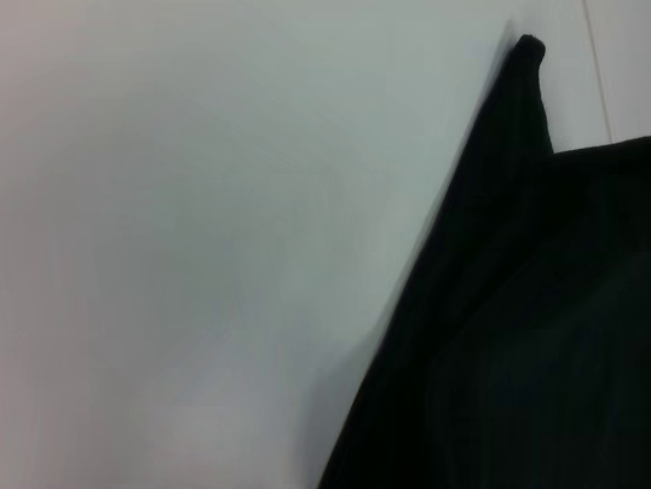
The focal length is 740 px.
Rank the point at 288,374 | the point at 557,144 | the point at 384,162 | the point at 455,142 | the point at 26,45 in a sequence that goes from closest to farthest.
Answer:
the point at 26,45, the point at 288,374, the point at 384,162, the point at 455,142, the point at 557,144

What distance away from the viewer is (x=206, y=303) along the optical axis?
157mm

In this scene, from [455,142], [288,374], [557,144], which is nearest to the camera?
[288,374]

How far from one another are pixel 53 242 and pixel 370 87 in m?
0.12

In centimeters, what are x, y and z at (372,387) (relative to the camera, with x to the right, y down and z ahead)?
(1.4, 4.2, 21.8)

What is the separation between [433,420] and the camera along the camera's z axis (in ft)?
0.76

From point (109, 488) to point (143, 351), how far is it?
25mm

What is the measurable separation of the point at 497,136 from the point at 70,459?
0.21 m

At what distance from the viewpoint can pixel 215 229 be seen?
0.523 feet

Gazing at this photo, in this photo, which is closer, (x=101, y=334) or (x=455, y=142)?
(x=101, y=334)

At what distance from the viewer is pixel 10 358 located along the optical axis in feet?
0.39

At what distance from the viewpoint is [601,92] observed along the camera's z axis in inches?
16.67

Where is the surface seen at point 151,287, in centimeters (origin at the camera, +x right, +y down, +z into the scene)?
(-3.4, 0.8, 14.4)

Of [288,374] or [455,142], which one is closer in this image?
[288,374]

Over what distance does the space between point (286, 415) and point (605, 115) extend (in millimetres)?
324

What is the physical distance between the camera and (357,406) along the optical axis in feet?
0.70

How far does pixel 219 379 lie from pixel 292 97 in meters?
0.07

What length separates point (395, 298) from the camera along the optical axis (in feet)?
0.76

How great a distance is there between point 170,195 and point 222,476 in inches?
2.51

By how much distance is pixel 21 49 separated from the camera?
0.390 ft

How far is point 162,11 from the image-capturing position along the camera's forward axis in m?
0.14

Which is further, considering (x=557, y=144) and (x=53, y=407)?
(x=557, y=144)

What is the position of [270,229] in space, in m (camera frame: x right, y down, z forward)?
(-0.013, -0.004, 0.176)
